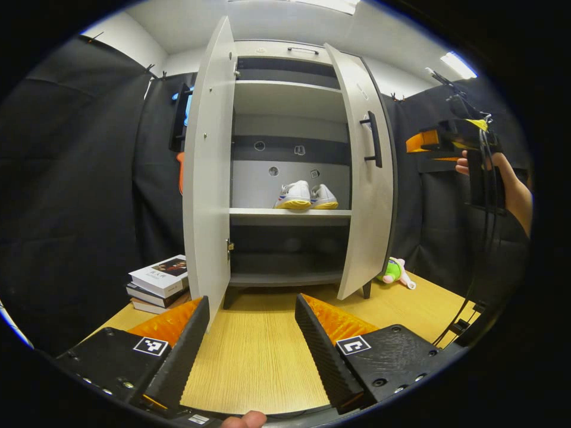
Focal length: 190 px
Any idea how far the surface at (309, 109) is from the surface at (184, 309)?
A: 39.1 cm B: 19.9 cm C: 76.7 cm

C: 76.7 cm

Is the surface at (184, 309) more than 20 cm from where the picture was taken?
A: No B: Yes

A: No

Taking depth into account, what's the distance between the surface at (329, 269) and the surface at (245, 232)?
A: 34.6 cm B: 61.1 cm

A: 34.6 cm

Give the depth of the surface at (389, 330) relative to the camera.
A: 7.5 cm B: 12.9 cm C: 4.4 cm D: 2.5 cm

A: 7.5 cm

closer to camera: the surface at (245, 232) or the surface at (329, 269)?
A: the surface at (329, 269) B: the surface at (245, 232)

A: the surface at (329, 269)

How much distance separates the camera from the surface at (309, 109)?
A: 32.9 cm B: 62.6 cm

B: 62.6 cm

